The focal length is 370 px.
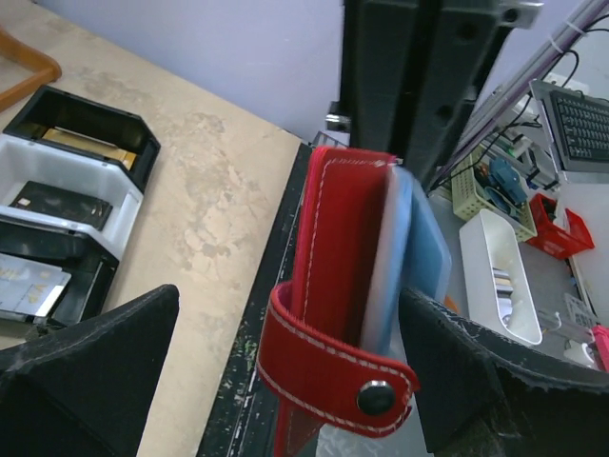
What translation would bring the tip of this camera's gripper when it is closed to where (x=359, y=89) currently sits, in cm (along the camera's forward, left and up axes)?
(1.3, -3.0, 8.7)

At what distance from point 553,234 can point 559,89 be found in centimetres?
236.5

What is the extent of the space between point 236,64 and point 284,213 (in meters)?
0.375

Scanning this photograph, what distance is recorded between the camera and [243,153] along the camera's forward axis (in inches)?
30.32

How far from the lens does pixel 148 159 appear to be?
0.608m

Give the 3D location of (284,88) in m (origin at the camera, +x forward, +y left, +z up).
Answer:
(0.851, 0.056, 0.331)

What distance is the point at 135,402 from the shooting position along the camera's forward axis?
0.363 feet

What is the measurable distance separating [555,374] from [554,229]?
3062 mm

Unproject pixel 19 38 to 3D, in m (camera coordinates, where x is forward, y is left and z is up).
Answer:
(0.688, 0.543, 0.362)

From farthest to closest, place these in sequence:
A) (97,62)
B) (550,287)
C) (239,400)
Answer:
1. (550,287)
2. (97,62)
3. (239,400)

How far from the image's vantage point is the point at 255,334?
550 mm

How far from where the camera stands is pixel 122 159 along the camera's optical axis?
24.17 inches

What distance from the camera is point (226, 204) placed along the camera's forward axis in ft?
2.206

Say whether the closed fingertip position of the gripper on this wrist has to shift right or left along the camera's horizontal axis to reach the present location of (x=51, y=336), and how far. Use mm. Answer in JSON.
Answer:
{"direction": "left", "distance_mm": 55}

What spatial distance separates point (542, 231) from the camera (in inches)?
104.74

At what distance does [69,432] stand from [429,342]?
95 millimetres

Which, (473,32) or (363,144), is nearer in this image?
(473,32)

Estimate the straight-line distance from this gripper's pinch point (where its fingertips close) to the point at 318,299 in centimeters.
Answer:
2.5

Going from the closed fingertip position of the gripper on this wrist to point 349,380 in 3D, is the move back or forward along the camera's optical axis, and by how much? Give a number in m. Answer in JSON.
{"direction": "back", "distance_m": 0.046}

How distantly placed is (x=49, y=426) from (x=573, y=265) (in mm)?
3376

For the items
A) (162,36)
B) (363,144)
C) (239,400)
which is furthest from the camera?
(162,36)

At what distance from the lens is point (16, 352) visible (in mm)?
78

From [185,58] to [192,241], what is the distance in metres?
0.483

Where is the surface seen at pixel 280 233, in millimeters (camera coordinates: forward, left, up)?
(689, 54, -4)

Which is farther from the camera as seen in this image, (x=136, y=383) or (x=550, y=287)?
(x=550, y=287)

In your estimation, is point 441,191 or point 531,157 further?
point 531,157

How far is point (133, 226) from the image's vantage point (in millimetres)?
565
